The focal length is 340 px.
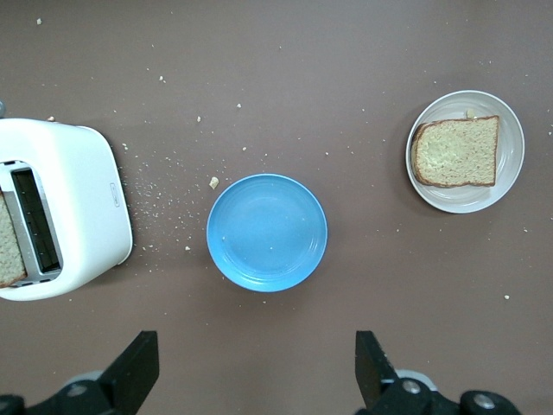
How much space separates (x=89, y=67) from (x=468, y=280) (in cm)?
73.6

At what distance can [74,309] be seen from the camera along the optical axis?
582 mm

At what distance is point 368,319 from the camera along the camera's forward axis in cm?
60.0

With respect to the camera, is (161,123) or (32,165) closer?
(32,165)

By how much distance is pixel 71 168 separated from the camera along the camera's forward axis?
1.366 feet

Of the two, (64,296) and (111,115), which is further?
(64,296)

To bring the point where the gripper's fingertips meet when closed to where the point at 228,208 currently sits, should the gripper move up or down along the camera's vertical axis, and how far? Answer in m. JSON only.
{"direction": "up", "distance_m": 0.067}

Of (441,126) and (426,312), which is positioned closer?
(441,126)

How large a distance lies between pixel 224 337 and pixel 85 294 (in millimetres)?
252

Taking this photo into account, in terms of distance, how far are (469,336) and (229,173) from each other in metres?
0.526

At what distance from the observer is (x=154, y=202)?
561mm

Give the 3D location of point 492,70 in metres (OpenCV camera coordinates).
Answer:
(0.352, -0.233, 0.547)

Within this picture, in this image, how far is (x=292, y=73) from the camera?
0.540m

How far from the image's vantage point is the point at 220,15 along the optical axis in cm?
52.4

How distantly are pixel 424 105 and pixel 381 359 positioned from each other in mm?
529

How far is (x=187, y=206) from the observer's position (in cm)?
56.4

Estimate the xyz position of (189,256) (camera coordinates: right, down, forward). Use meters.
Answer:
(-0.154, 0.077, 0.575)

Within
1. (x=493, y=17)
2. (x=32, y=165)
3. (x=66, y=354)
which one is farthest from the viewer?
(x=66, y=354)

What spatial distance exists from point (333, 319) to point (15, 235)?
0.489 meters

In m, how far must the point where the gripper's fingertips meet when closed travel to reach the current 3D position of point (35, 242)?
0.381

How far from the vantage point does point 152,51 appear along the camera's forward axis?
20.79 inches

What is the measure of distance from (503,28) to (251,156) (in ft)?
1.504

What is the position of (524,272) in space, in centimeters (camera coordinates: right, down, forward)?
(44.0, 11.0, 59.6)

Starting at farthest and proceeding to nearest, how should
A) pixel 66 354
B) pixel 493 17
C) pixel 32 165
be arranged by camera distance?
pixel 66 354
pixel 493 17
pixel 32 165

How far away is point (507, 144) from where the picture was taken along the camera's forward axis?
0.552 meters

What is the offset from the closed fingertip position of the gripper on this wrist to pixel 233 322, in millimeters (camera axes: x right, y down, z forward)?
(-71, 136, 430)

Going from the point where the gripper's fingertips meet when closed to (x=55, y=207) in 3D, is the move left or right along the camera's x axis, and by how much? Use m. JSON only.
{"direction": "left", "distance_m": 0.257}
